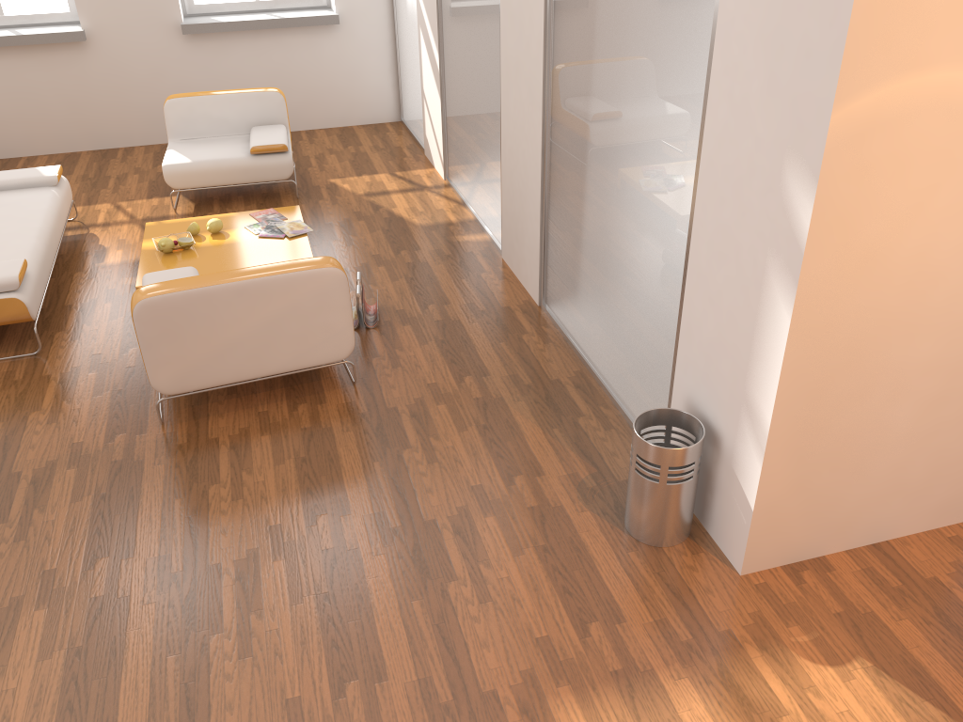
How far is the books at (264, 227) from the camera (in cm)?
539.4
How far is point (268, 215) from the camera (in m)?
5.536
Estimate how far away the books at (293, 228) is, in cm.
533.1
